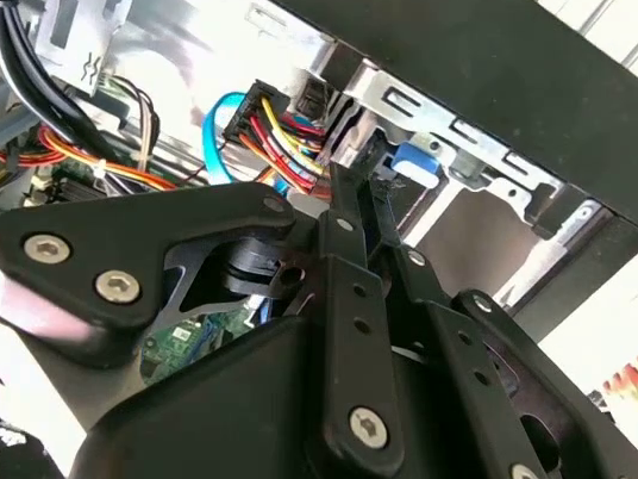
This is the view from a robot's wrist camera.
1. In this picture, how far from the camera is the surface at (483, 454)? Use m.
0.068 metres.
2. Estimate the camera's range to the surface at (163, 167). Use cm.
33.5 centimetres.
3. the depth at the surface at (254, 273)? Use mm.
112 millimetres.
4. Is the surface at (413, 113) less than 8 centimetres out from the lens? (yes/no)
No.
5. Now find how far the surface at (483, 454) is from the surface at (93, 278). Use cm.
6.3 centimetres.
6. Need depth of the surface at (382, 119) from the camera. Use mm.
171 millimetres.
